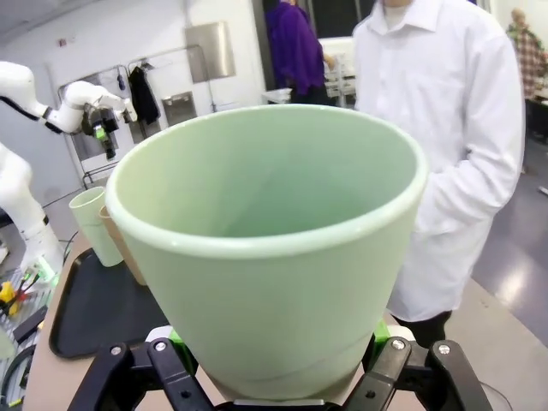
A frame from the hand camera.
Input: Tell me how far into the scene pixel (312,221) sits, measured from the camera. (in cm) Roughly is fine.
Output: 13 centimeters
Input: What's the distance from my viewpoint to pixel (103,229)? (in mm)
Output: 559 millimeters
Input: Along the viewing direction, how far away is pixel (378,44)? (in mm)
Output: 544 millimeters
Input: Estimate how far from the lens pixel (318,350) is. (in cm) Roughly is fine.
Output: 7 centimeters
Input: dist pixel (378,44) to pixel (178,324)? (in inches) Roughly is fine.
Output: 25 inches
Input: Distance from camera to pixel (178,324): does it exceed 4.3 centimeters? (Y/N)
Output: Y
